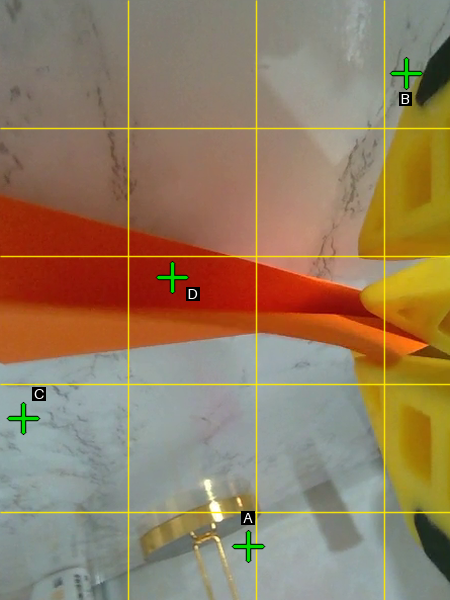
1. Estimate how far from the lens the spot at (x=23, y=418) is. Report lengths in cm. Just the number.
18.0
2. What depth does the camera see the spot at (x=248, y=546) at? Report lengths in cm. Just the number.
65.9
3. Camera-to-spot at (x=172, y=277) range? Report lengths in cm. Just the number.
12.3
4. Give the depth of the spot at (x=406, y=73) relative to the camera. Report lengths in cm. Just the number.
11.5
